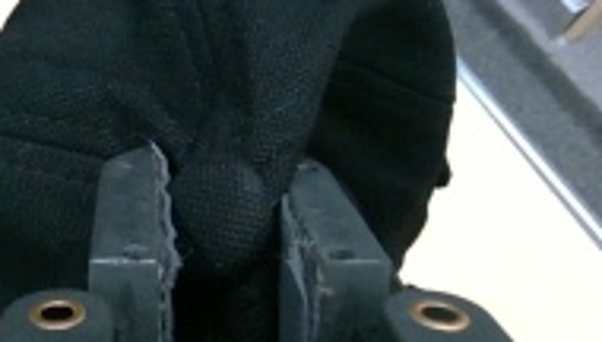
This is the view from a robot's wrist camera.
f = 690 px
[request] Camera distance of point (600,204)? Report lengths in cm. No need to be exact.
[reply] 148 cm
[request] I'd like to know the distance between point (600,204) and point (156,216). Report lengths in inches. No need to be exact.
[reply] 59 in
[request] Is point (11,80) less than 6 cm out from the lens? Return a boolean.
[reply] false
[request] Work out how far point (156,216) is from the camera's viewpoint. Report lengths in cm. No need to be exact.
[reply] 8 cm
